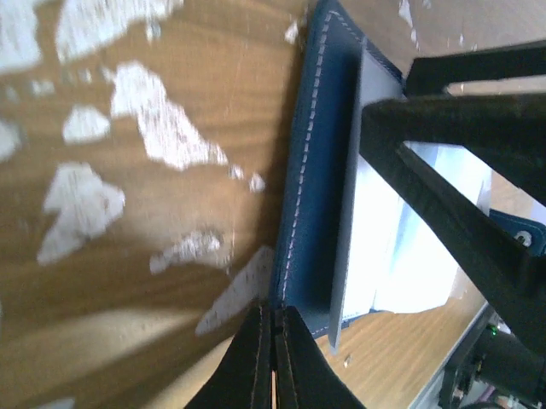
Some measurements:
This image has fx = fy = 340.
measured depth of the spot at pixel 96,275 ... 0.07 m
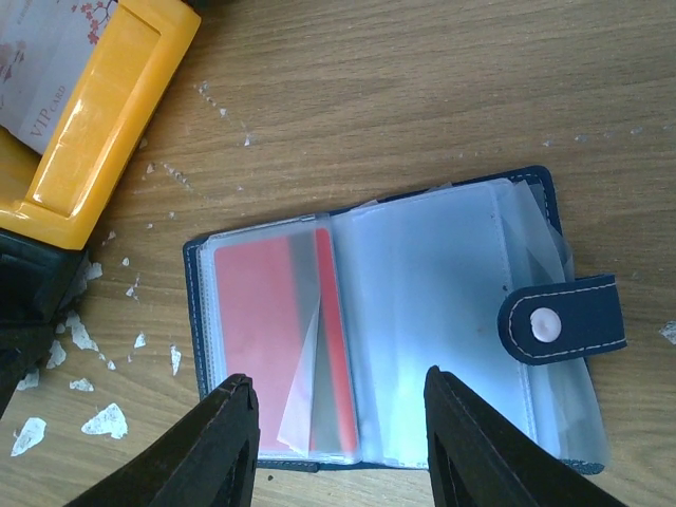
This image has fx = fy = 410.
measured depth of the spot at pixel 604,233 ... 0.14 m
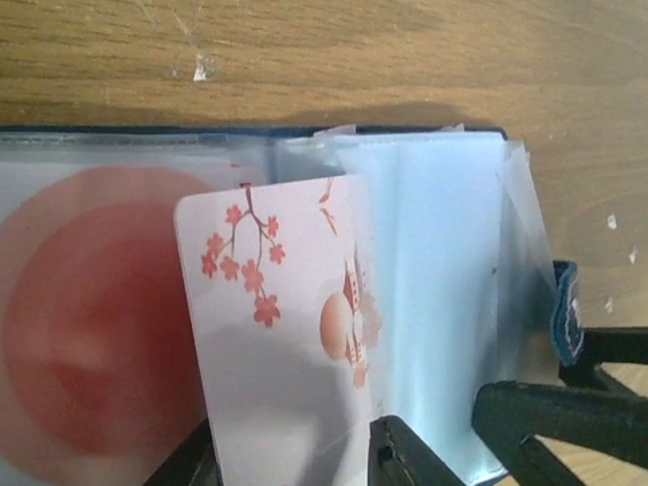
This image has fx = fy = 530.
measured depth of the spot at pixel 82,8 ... 0.09 m
